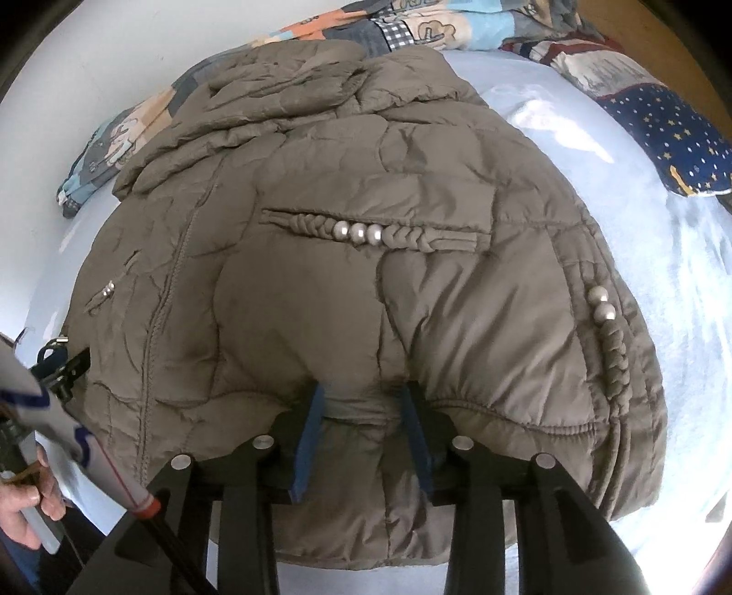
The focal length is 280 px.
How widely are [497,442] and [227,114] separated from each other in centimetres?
32.5

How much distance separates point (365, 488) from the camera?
9.4 centimetres

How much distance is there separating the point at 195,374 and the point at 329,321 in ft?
0.258

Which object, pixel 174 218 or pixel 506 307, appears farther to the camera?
pixel 174 218

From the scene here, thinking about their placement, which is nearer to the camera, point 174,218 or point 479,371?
point 479,371

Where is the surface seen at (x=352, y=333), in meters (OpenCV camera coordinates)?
(-0.004, 0.008, 0.121)

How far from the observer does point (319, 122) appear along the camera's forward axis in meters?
0.211

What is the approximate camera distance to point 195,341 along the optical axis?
0.136m

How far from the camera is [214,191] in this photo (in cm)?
19.6

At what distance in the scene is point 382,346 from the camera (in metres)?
0.118

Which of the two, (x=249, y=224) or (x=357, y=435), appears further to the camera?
(x=249, y=224)

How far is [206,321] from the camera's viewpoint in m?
0.139

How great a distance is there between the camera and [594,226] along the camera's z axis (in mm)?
113

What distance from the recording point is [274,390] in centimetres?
11.8

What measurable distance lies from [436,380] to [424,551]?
0.237ft

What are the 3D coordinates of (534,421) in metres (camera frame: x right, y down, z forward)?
(0.070, 0.043, 0.093)

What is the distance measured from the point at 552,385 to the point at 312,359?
0.103m

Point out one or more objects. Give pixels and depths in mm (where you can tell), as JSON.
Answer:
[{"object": "navy star-print pillow", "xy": [677, 133]}, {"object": "jacket", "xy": [366, 275], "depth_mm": 131}]
